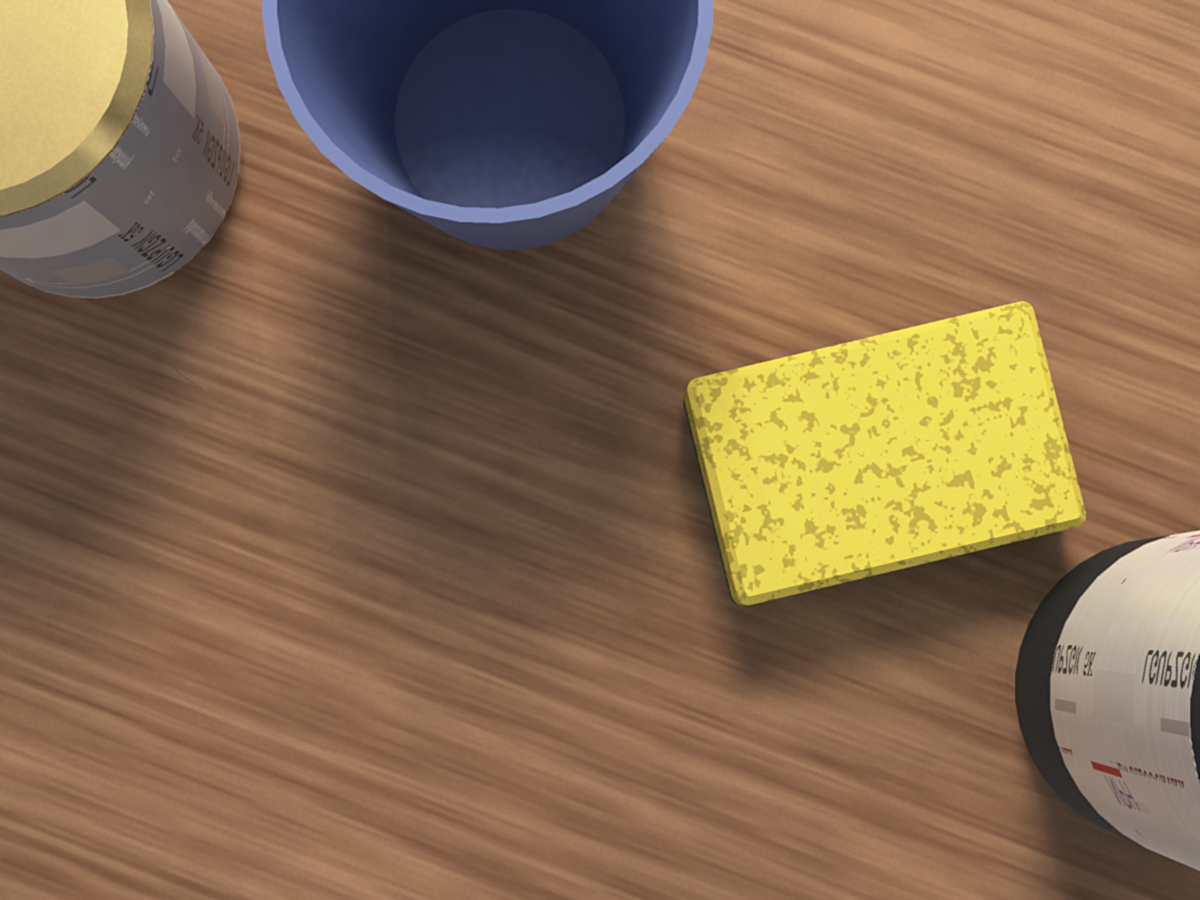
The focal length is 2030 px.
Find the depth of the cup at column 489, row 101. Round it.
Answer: About 51 cm from the camera.
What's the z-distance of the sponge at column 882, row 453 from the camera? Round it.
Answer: That's 48 cm.
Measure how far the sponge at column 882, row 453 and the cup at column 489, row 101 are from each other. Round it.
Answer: Close to 13 cm.
